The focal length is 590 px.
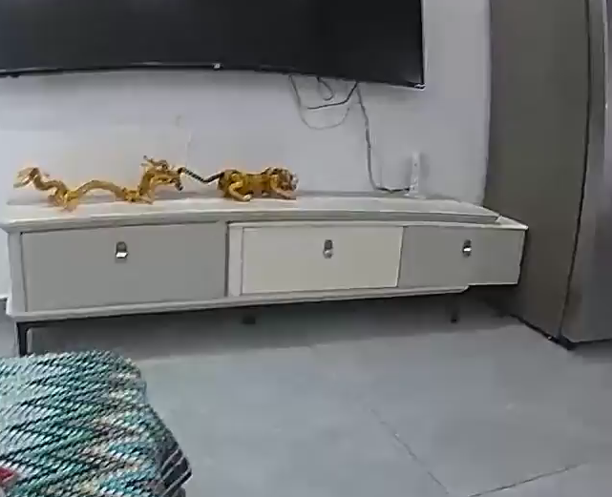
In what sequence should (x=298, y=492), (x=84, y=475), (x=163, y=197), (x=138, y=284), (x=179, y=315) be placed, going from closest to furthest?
(x=84, y=475) → (x=298, y=492) → (x=138, y=284) → (x=163, y=197) → (x=179, y=315)

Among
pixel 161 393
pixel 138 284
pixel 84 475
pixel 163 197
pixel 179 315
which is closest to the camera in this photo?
pixel 84 475

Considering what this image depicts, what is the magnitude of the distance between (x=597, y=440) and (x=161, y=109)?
5.289 ft

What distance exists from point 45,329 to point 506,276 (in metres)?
1.681

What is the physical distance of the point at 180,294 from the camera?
1684 mm

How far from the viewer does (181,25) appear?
1.723 meters

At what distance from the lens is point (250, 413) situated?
54.10 inches

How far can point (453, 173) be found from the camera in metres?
2.341

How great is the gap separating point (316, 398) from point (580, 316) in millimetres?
1129

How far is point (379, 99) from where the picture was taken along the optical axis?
2.130 m

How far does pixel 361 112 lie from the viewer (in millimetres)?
2112

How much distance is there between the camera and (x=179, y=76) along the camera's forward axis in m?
1.813

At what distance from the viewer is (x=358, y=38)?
1.971m

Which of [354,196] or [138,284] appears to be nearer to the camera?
[138,284]

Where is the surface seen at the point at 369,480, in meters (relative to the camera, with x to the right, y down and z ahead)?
(0.150, 0.472, 1.168)

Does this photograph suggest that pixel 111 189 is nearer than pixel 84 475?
No

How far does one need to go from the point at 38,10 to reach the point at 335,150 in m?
1.094

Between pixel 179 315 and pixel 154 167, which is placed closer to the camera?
pixel 154 167

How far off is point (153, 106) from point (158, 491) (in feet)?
5.292

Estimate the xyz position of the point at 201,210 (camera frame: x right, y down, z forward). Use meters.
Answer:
(-0.294, -0.110, 1.673)

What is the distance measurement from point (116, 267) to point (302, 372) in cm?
59.6

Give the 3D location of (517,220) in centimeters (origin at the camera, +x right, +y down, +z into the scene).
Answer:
(85.0, -13.9, 224.9)

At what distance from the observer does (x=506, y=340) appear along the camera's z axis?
204.7cm
